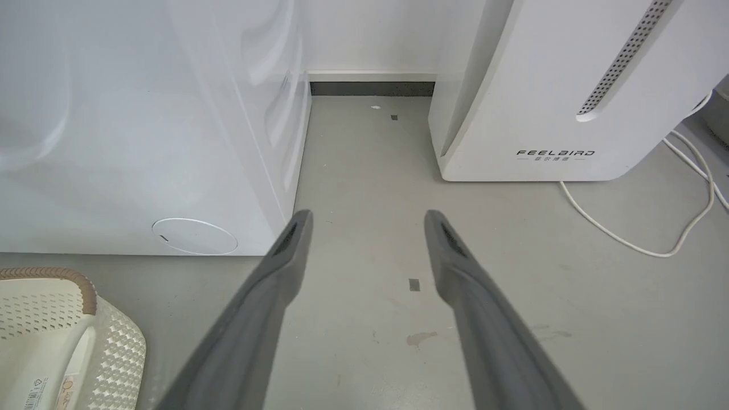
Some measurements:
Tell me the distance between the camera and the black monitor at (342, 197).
I can't spot any black monitor.
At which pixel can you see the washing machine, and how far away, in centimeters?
(143, 125), 24.3 cm
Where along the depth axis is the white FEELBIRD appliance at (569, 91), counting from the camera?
The depth is 39.4 cm.
